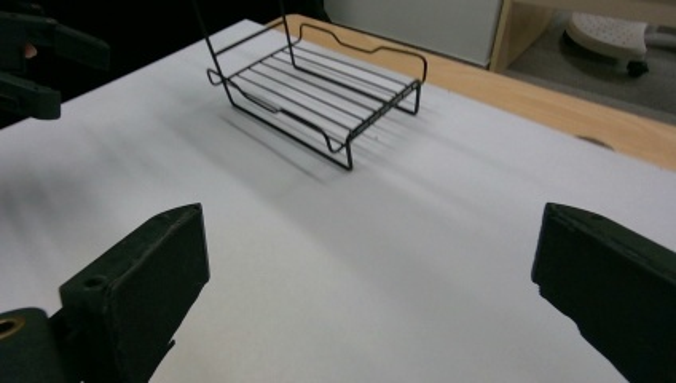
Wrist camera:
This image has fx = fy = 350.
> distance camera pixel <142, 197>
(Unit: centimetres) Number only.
33.4
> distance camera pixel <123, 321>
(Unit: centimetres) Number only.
6.0
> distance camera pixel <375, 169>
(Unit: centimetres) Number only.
32.4
